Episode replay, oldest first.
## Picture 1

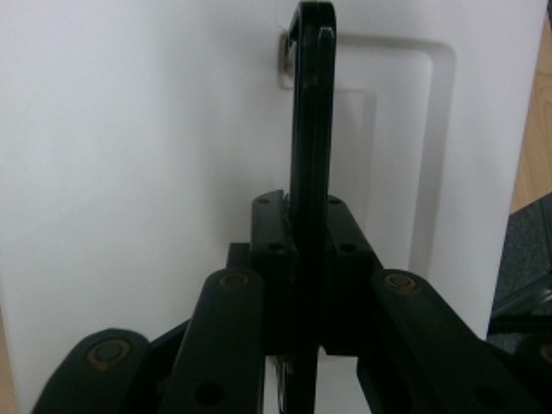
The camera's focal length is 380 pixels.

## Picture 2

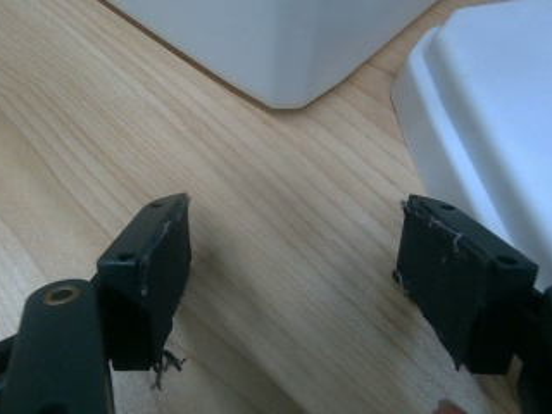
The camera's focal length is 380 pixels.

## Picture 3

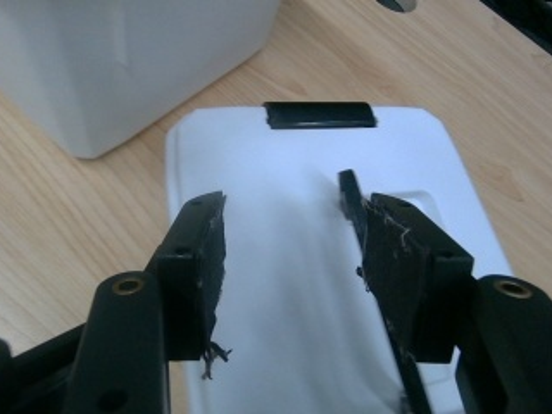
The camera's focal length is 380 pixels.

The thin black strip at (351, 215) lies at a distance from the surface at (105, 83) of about 5 inches.
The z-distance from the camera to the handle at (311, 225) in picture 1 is 3 inches.
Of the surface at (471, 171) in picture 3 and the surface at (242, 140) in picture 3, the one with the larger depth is the surface at (471, 171) in picture 3.
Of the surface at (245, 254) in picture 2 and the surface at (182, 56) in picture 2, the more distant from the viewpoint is the surface at (182, 56) in picture 2.
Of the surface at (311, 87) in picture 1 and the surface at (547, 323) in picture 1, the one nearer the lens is the surface at (311, 87) in picture 1.
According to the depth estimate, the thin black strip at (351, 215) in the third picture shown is 7 inches from the camera.
